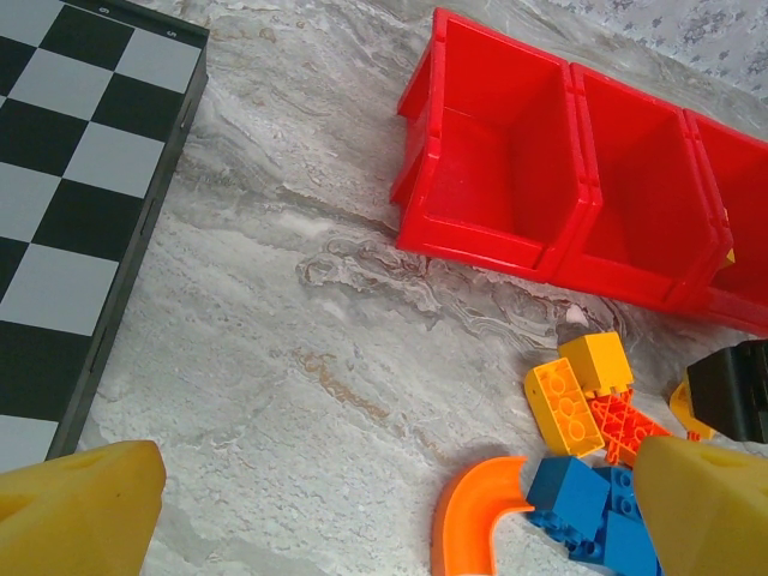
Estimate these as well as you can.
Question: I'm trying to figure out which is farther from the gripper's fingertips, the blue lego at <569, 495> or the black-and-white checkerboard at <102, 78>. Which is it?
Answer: black-and-white checkerboard

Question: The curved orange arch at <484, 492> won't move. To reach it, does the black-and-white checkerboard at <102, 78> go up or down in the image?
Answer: down

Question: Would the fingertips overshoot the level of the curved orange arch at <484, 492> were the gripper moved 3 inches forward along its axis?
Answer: no

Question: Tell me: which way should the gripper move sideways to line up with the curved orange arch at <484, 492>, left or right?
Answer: right

